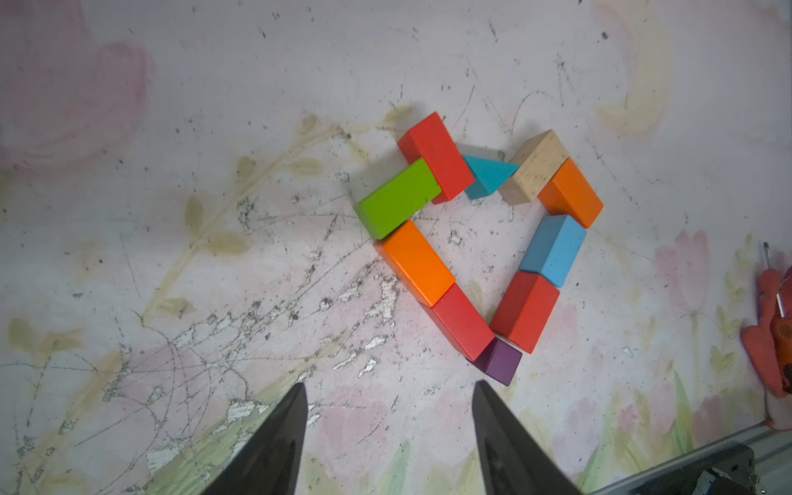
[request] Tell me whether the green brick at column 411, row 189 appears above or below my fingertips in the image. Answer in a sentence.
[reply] In the image, the green brick at column 411, row 189 is above the fingertips.
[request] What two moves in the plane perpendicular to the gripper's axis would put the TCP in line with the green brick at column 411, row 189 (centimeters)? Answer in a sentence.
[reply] To line the gripper up with the green brick at column 411, row 189 in its own frame, it should move 1 cm to the right and 3 cm up.
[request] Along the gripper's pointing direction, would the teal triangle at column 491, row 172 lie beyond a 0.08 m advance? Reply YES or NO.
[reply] YES
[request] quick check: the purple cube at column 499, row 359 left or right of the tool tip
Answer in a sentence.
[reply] Measured against the claw, the purple cube at column 499, row 359 lies right.
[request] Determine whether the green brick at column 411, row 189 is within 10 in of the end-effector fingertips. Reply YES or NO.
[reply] YES
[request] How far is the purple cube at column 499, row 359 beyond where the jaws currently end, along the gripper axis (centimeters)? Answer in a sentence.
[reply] The forward offset of the purple cube at column 499, row 359 from the gripper's fingertips along the gripper's pointing direction is 10 cm.
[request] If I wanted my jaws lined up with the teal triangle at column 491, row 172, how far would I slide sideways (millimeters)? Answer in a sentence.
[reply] The off-center distance of the teal triangle at column 491, row 172 from the gripper centerline is 82 mm to the right.
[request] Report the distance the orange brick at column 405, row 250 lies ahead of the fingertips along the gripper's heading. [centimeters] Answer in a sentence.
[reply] For the fingertips to be even with the orange brick at column 405, row 250, the arm must advance 12 cm.
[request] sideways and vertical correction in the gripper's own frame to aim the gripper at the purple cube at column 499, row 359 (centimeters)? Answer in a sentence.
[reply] To line the gripper up with the purple cube at column 499, row 359 in its own frame, it should move 9 cm to the right and 10 cm down.
